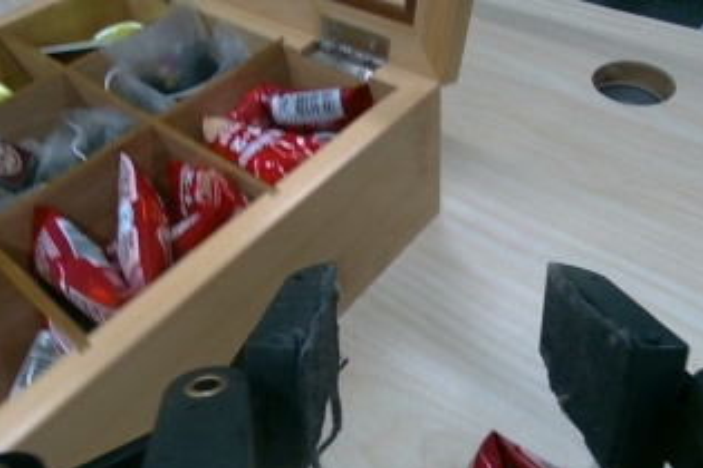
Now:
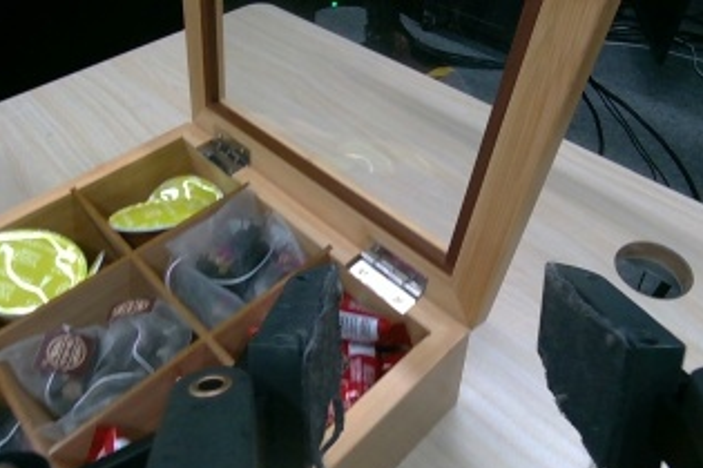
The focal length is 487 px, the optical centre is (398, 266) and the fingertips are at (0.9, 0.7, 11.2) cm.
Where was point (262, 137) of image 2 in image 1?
out of view
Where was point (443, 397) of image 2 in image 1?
[422, 189]
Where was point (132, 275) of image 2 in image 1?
[67, 86]
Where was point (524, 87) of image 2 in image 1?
out of view
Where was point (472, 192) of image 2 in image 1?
out of view
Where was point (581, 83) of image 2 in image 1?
out of view
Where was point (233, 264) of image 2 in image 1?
[180, 75]
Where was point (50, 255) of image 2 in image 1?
out of view
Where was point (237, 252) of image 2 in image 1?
[184, 64]
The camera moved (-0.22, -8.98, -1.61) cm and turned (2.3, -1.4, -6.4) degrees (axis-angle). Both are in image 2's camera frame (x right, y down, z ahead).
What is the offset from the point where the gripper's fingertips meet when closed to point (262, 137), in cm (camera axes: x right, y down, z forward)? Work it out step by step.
In image 1: out of view, so can't triangulate
Depth ≈ 27.1 cm
Right of the camera = (x - centre x) · depth / focal length = (262 - 398) · 27.1 / 487 = -7.6 cm
Down from the camera = (y - centre y) · depth / focal length = (137 - 266) · 27.1 / 487 = -7.2 cm
Offset = (right, down, depth) - fingertips = (-7.6, -7.2, 27.1) - (0.9, 0.7, 11.2) = (-8.5, -7.9, 15.9) cm
Would the fingertips close on that exact spot? no
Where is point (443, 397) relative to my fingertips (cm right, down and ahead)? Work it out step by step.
In image 1: (422, 189)
Lens distortion: small
Without the rotation = (422, 189) rotated by (-2.3, 1.4, 6.4) degrees = (441, 213)
Parallax in y = 213 - 397 = -184 px
Pixels from centre = 213 - 266 = -53 px
Depth = (focal length · move down - pixels from centre · move ahead) / parallax = (487 · (-8.98) - (-53) · (-1.61)) / (-184) = (-4373.26 - 85.33) / (-184) = -4458.59 / (-184) = 24.2 cm
Right of the camera = (x - centre x) · depth / focal length = (443 - 398) · 24.2 / 487 = 2.2 cm
Down from the camera = (y - centre y) · depth / focal length = (397 - 266) · 24.2 / 487 = 6.5 cm
Offset = (right, down, depth) - fingertips = (2.2, 6.5, 24.2) - (0.9, 0.7, 11.2) = (1.3, 5.8, 13.0) cm
Would the fingertips close on that exact spot? no
